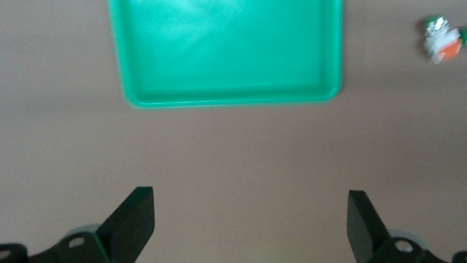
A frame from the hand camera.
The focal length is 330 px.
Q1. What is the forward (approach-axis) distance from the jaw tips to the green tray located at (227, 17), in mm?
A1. 352

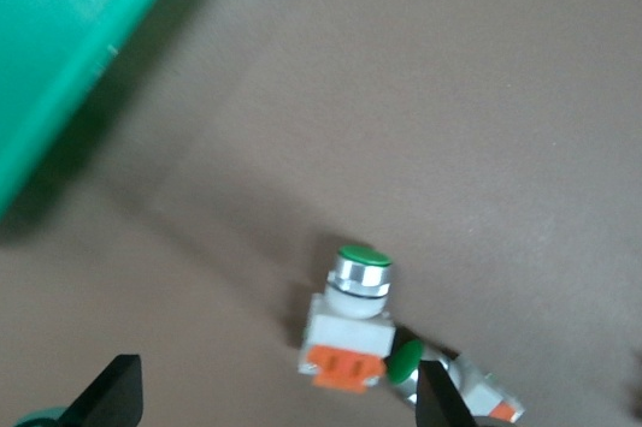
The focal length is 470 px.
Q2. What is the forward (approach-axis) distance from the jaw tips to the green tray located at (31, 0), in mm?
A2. 60

